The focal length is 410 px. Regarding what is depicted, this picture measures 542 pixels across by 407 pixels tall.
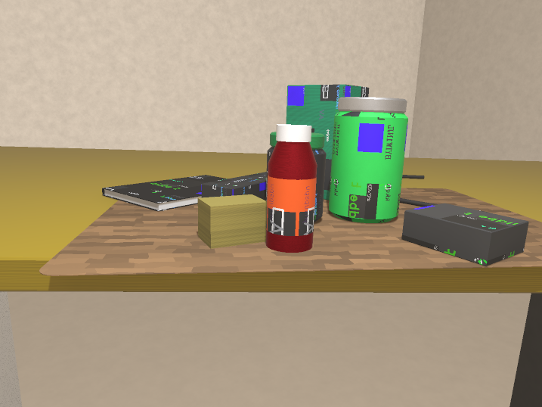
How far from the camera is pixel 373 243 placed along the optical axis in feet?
1.271

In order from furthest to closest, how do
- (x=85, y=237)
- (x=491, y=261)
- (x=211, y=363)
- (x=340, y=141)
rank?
1. (x=211, y=363)
2. (x=340, y=141)
3. (x=85, y=237)
4. (x=491, y=261)

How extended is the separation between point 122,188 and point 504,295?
2.492 m

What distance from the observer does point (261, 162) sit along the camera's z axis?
970mm

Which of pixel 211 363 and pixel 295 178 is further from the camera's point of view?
pixel 211 363

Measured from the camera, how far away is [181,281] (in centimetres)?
33.9

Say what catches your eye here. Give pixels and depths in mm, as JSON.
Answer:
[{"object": "jar", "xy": [367, 159], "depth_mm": 437}, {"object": "bottle", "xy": [291, 191], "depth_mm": 343}, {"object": "block", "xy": [231, 220], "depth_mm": 363}, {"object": "box", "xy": [466, 232], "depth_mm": 345}]

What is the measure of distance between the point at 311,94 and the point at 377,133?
0.164 m

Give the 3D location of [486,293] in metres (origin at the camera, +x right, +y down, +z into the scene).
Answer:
(1.279, 0.536, 2.414)

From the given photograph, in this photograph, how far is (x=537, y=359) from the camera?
1272mm

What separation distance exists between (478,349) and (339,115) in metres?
1.791

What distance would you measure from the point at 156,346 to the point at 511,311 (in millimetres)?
1845

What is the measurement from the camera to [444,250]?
0.363 meters

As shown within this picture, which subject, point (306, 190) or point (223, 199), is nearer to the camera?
point (306, 190)

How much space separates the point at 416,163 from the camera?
1040mm

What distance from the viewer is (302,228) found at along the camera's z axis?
352mm

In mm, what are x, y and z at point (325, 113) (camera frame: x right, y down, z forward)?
(73, -120, 553)

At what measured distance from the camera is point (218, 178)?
654 mm
